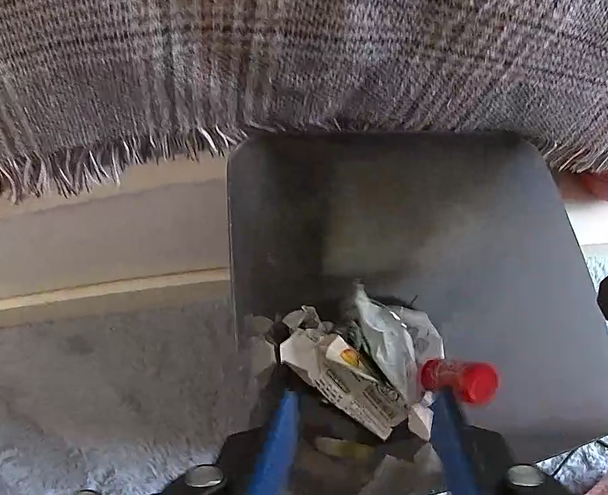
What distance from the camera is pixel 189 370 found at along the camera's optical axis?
1.263 ft

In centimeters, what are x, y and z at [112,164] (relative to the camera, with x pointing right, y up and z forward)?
(-10.5, 4.6, 20.6)

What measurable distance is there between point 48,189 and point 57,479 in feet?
1.03

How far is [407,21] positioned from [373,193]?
0.09 metres

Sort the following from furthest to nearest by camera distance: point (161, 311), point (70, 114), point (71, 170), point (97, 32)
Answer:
1. point (161, 311)
2. point (71, 170)
3. point (70, 114)
4. point (97, 32)

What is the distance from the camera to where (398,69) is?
177 millimetres

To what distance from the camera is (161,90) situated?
170 millimetres

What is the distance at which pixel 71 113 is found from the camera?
0.17 metres

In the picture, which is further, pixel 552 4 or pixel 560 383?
pixel 560 383

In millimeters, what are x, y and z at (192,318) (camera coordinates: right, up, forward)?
(-113, -69, 406)

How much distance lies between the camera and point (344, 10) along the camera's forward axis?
14.4 centimetres

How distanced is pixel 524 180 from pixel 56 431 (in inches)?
18.62

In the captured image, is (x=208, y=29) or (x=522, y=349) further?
(x=522, y=349)

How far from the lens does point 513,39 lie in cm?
15.6

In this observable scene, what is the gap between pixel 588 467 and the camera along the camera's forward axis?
34.4cm

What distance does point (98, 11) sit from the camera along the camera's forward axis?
0.12 m

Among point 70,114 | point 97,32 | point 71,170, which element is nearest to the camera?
point 97,32

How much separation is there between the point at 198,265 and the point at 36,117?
0.23m

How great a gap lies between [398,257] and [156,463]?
0.31m

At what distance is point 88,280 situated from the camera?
368 millimetres

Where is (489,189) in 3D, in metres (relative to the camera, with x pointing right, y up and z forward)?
(0.103, 0.035, 0.217)

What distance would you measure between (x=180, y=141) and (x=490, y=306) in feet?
0.58

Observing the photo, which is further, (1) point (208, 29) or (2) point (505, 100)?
(2) point (505, 100)
